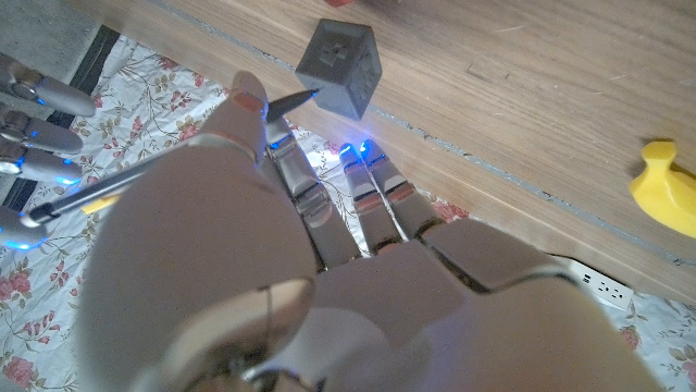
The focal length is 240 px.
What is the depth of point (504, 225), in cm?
53.3
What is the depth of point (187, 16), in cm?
35.3
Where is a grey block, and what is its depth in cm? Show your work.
Location: (339, 69)
Opposite edges: (307, 48), (376, 82)
Span in pixels = sqrt((376 - 307)^2 + (82 - 48)^2) = 77 px
Real span ≈ 7.1 cm
Depth = focal length * real span / span in pixels = 240 * 7.1 / 77 = 22.1 cm
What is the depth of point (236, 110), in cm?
9.2
